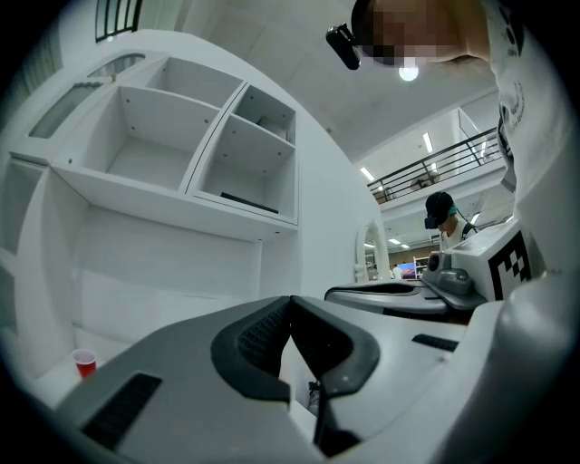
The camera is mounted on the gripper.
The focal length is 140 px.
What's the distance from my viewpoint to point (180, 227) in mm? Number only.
434

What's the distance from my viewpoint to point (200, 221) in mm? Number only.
378

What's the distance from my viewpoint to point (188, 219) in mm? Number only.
365

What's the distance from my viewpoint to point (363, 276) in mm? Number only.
1086

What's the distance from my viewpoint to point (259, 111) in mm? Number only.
614

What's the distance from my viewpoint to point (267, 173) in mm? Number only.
649

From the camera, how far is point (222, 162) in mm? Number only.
560

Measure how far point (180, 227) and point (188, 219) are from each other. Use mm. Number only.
120

